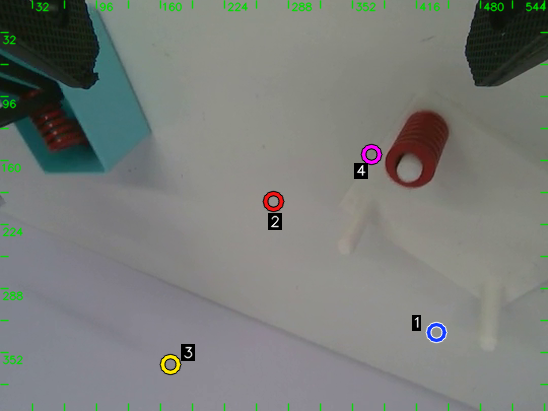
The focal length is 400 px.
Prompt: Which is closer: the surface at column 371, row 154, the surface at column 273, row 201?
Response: the surface at column 371, row 154

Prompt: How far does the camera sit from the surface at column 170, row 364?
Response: 48.5 cm

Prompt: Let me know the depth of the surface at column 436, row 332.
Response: 38.7 cm

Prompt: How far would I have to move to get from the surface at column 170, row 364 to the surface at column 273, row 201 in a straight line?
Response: 25.2 cm

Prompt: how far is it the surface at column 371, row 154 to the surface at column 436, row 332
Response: 20.1 cm

